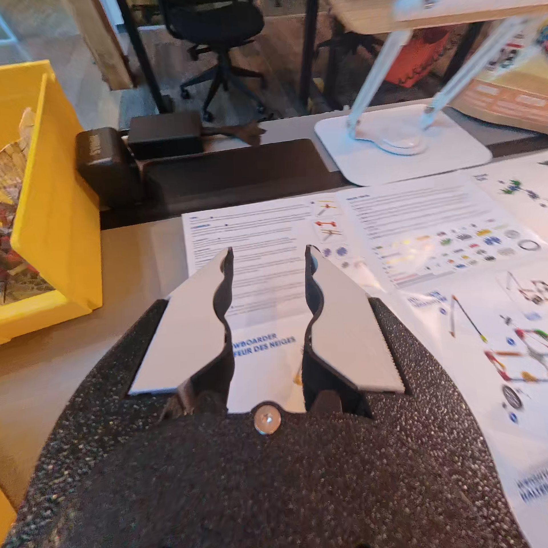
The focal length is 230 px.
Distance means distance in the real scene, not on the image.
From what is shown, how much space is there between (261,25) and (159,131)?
5.353ft

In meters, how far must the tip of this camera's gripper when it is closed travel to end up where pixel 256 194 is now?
0.177

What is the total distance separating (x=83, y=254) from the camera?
215mm

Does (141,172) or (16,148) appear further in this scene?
(141,172)

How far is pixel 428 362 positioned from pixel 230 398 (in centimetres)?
15.4

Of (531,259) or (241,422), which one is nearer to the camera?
(241,422)

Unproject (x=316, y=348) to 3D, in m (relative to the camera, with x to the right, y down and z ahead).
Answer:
(0.014, 0.024, 0.073)

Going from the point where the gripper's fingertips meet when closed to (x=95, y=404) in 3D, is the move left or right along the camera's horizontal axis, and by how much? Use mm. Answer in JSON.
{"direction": "left", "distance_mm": 45}

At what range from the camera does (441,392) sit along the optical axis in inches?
2.43

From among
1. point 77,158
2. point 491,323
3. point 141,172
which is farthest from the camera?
point 141,172

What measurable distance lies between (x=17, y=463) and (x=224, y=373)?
0.729 ft

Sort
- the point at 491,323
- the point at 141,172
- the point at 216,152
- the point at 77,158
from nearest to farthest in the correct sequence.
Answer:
the point at 491,323, the point at 77,158, the point at 141,172, the point at 216,152

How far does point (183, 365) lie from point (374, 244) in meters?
0.246

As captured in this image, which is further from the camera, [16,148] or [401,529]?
[16,148]

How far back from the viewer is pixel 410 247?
0.850 feet

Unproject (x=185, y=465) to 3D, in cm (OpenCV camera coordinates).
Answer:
(-1.7, 3.7, 4.5)

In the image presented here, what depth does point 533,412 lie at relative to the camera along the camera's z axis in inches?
7.05

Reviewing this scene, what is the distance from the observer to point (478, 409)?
0.587ft

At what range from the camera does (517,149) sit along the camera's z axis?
0.345 meters

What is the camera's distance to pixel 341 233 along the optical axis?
10.52 inches

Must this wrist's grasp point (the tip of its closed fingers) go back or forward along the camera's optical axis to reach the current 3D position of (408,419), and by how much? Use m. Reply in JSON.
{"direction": "back", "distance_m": 0.097}

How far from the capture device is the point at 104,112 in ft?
5.439

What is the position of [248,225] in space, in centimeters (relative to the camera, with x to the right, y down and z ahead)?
(-2.9, -5.5, 26.0)

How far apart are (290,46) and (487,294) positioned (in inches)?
120.38

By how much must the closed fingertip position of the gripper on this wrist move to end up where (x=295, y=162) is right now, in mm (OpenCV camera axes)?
(31, -148, 182)

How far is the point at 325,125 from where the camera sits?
0.374m

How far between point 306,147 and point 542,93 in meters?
0.339
